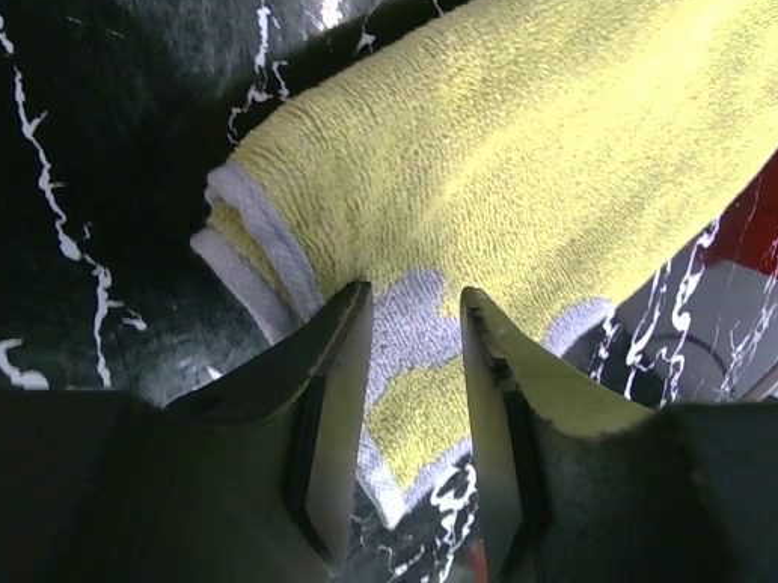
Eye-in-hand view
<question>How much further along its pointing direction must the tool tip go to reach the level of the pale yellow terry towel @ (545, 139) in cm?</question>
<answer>Roughly 3.8 centimeters.</answer>
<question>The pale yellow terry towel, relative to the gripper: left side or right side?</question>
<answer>From what I can see, right.</answer>
